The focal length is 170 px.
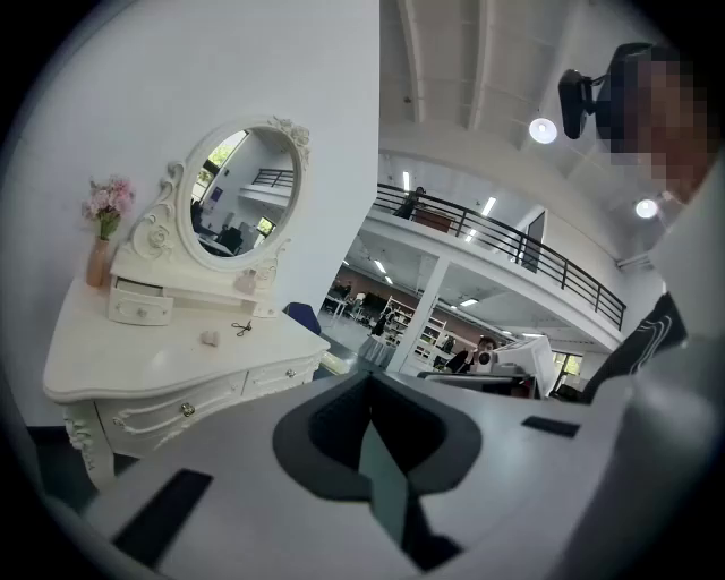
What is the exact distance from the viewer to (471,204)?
4380mm

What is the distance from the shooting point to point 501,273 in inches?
107.54

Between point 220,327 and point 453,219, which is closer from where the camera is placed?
point 220,327

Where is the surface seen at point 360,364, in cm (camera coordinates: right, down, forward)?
(-8.1, 135.2, 292.8)

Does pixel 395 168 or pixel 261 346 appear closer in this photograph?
pixel 261 346

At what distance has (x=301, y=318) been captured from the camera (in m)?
1.223

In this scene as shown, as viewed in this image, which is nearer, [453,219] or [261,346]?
[261,346]

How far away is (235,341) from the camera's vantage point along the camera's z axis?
0.453m

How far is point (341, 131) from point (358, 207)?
66.0 cm

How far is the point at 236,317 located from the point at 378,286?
18.284 feet

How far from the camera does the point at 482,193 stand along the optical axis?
12.695 feet

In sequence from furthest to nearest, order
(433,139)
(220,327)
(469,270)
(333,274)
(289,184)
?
(433,139), (469,270), (333,274), (289,184), (220,327)

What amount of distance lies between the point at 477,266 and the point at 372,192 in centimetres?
251.3

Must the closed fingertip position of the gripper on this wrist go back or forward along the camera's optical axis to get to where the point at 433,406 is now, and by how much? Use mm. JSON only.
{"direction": "back", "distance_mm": 46}

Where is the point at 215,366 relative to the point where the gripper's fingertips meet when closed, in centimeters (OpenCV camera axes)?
(-36.9, 13.4, 20.5)

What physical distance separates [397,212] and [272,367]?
375.0 centimetres

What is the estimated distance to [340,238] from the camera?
135.5 centimetres

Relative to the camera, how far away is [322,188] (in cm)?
89.0

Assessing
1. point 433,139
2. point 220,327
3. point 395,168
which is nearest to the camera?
point 220,327

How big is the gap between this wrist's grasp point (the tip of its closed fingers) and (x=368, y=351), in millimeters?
3277

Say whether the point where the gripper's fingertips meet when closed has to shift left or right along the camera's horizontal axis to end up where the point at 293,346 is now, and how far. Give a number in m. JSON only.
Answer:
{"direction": "left", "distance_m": 0.301}

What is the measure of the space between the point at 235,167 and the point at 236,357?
2.221 ft

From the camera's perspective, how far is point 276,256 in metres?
0.827

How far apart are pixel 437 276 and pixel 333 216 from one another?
7.834 ft

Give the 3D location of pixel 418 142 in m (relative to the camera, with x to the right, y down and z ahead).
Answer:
(1.362, -3.772, 3.485)

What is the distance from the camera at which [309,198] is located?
84.6 centimetres

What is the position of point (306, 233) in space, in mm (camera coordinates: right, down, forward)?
(-349, -328, 960)
